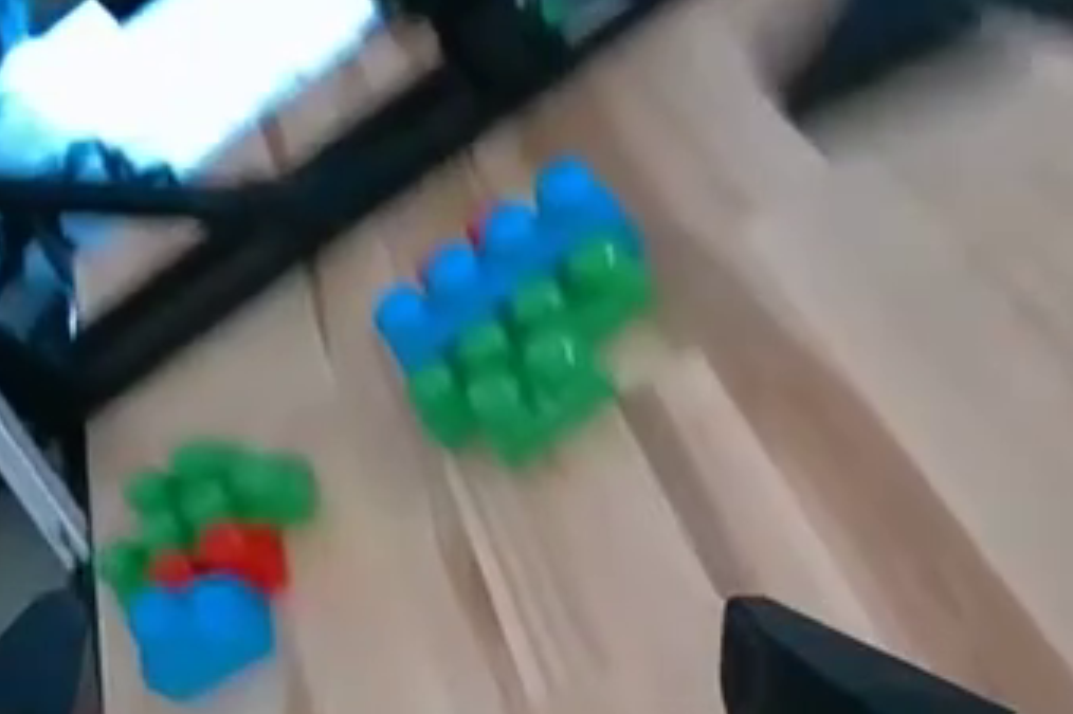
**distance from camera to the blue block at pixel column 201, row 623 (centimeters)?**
Around 48.8 centimeters.

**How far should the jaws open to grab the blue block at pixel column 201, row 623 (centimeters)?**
My estimate is 6.4 centimeters.

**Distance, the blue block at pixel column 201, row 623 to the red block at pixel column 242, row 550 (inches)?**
The distance is about 1.6 inches.

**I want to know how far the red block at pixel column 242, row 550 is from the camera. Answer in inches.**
Approximately 20.0 inches.

